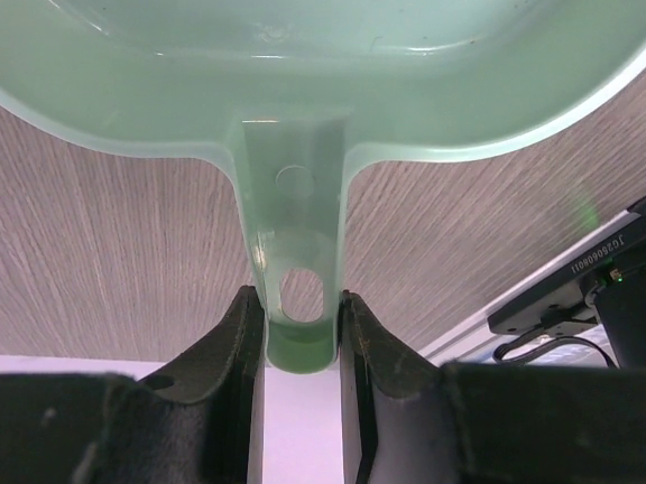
Question: Please report the distance between the lens and the surface at (188, 357). [cm]
Answer: approx. 8.6 cm

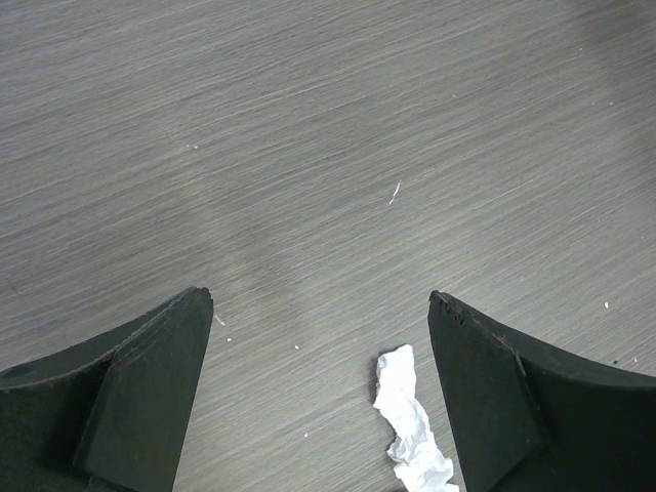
Question: Please report the distance between the lens and the surface at (270, 422). [cm]
Answer: approx. 32.8 cm

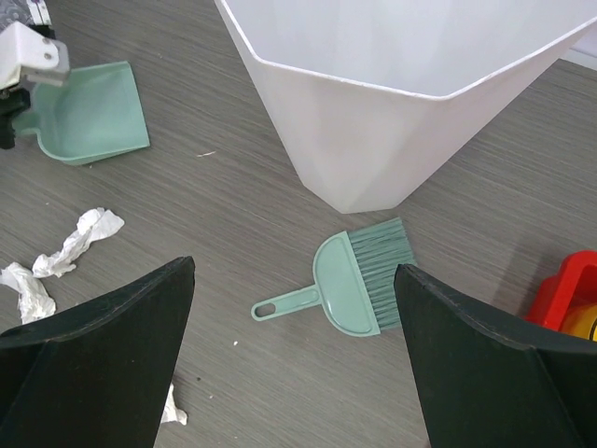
Question: Please report the distance between the lens and the surface at (343, 190). [cm]
Answer: approx. 33.6 cm

